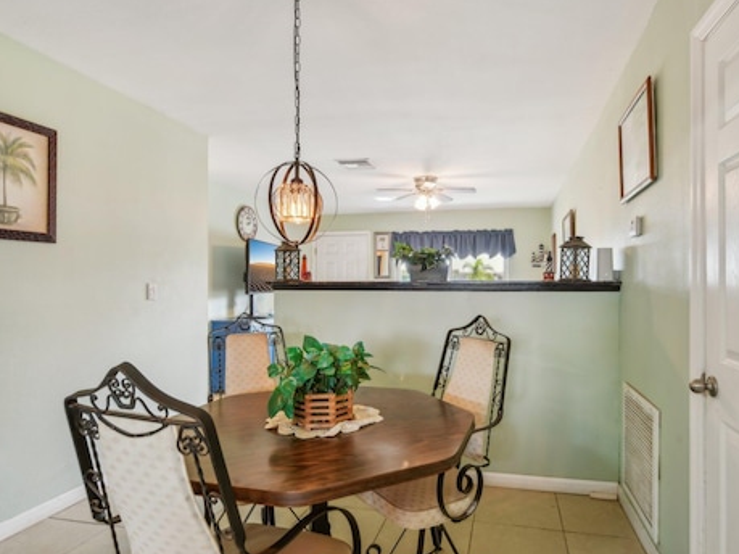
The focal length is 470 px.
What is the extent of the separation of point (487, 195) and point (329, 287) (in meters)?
3.59

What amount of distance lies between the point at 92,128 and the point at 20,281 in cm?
100

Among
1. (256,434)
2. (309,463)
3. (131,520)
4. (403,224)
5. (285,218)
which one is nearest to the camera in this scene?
(131,520)

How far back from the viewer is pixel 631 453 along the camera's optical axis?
2.23 m

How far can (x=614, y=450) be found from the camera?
2485mm

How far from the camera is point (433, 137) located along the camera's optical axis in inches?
149

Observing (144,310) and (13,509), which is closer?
(13,509)

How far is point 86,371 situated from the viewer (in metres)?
2.80

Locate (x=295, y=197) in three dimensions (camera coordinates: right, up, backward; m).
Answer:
(-0.31, 0.34, -2.06)

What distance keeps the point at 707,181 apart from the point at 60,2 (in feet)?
8.60

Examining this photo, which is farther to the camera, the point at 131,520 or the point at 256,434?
the point at 256,434

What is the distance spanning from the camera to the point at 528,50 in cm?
239

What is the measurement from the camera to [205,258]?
3828mm

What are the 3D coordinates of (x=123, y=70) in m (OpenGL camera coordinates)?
(-1.36, 1.14, -2.76)

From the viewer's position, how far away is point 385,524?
2282mm

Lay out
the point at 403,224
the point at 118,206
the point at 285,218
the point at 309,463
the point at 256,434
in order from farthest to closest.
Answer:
the point at 403,224 → the point at 118,206 → the point at 285,218 → the point at 256,434 → the point at 309,463

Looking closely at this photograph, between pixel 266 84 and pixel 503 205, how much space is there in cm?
455

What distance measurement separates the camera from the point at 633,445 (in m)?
2.20

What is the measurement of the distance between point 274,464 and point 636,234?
1923 mm

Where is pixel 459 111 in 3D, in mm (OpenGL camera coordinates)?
(623, 1119, -3222)

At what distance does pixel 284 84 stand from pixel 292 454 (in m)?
2.28

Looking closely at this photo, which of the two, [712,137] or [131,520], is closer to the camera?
[131,520]

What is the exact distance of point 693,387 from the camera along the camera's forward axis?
1.44 meters
